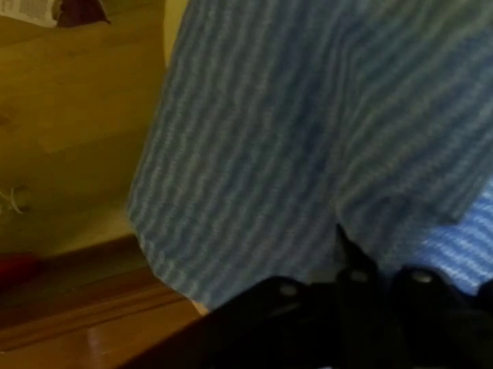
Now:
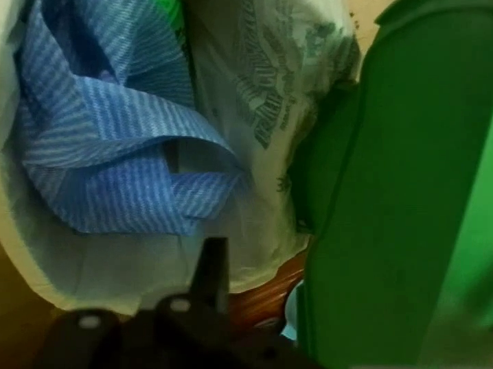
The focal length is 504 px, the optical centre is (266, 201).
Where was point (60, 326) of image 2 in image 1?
on the gripper
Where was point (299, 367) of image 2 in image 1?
on the gripper
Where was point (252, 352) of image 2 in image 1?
on the gripper
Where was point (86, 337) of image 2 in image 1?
on the gripper
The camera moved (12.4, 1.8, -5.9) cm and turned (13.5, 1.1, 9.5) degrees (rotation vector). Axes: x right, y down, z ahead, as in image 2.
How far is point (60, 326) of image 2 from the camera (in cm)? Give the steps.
Match in image 1: it moves with the camera, so can't triangulate
Depth ~ 10.6 cm
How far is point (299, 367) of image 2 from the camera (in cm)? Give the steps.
Match in image 1: it moves with the camera, so can't triangulate
Depth ~ 8.7 cm
